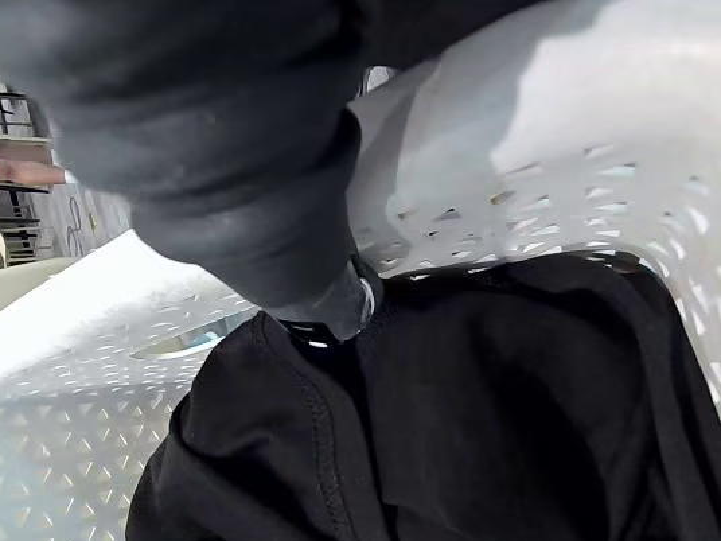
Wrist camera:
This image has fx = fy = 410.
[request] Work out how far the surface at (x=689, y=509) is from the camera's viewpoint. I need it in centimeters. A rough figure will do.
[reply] 11
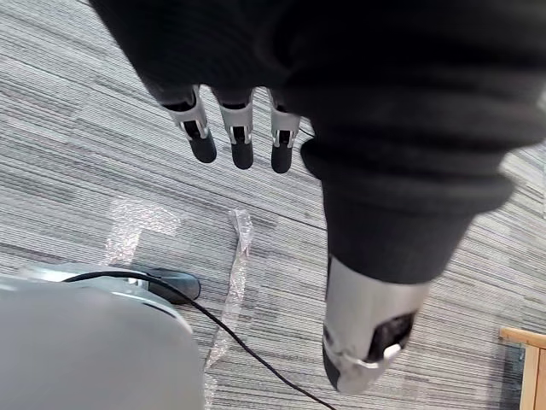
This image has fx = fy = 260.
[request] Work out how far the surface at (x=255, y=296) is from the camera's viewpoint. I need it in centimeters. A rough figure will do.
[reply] 60
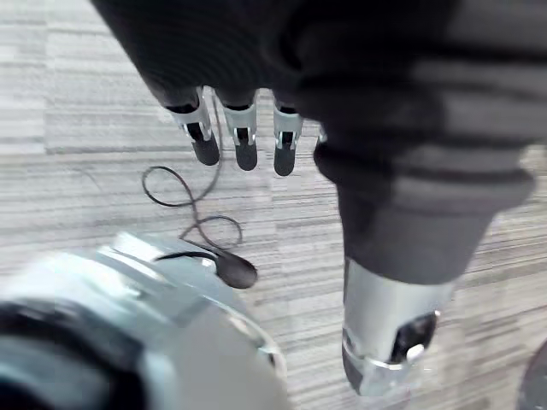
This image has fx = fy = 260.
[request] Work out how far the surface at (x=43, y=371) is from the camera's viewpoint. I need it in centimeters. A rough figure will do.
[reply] 10
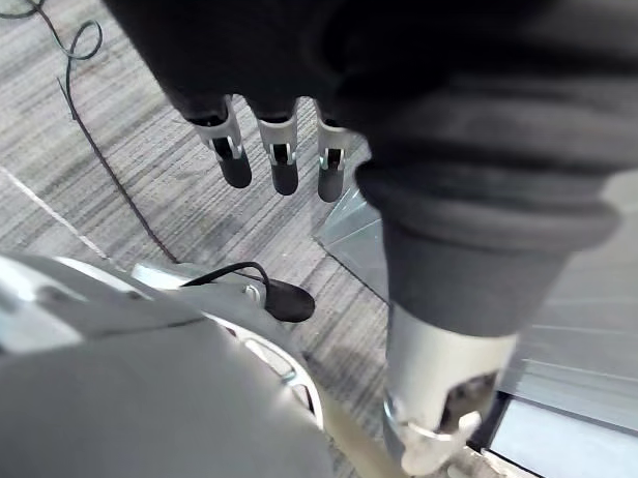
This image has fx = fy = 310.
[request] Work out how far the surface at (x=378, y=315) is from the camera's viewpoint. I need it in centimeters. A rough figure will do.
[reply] 62
